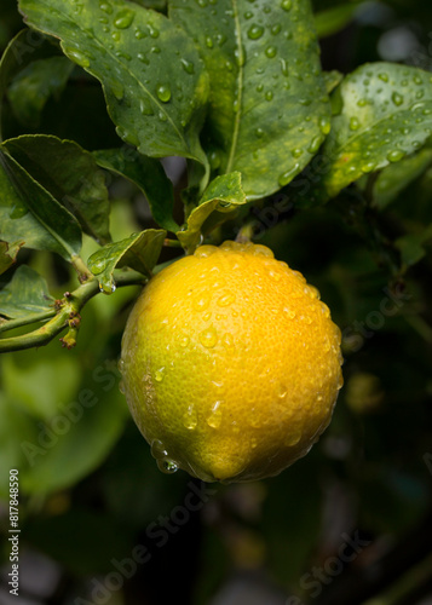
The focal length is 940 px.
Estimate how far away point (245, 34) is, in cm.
32.5
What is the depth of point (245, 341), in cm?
27.6
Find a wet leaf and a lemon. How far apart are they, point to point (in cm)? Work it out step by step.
Wet leaf: at (67, 178), depth ≈ 30.8 cm
Lemon: at (231, 364), depth ≈ 27.3 cm
Difference across the image ≈ 7.9 cm
Depth difference = 30.8 − 27.3 = 3.5 cm
Total distance = √(difference across the image² + depth difference²) = √(7.9² + 3.5²) = 8.6 cm
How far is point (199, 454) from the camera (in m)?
0.282
